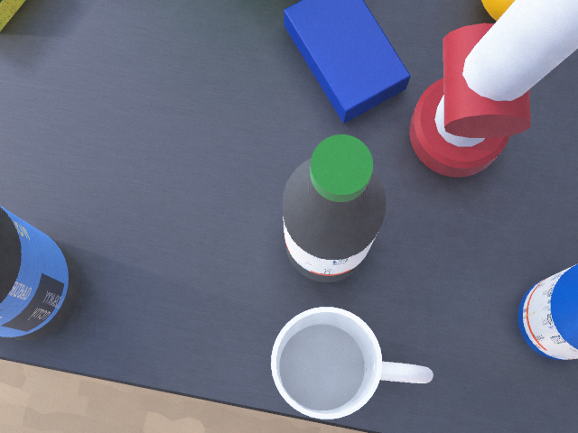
Input: Is the box at (347,53) at less than 120 centimetres from the camera?
Output: yes
Input: I need to know which of the mug at (333,363) and the bottle at (332,209) is farther from the camera.
Output: the mug
Input: I'd like the distance from the camera to the spot at pixel (57,259). (Unit: centimeters) Round it.
Output: 61 centimetres
